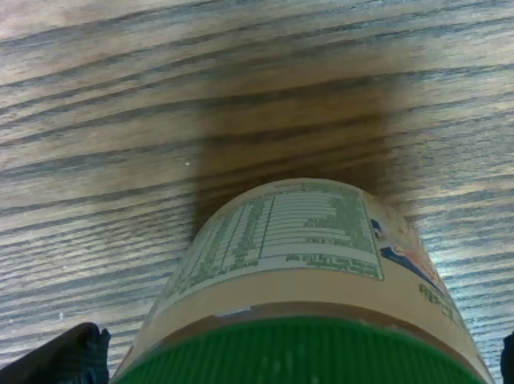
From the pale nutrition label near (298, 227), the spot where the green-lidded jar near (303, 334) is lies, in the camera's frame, 0.2 cm to the right, 1.2 cm down and 2.5 cm back.
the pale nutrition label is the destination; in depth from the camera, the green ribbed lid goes farther
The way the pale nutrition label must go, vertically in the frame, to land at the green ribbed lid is down.
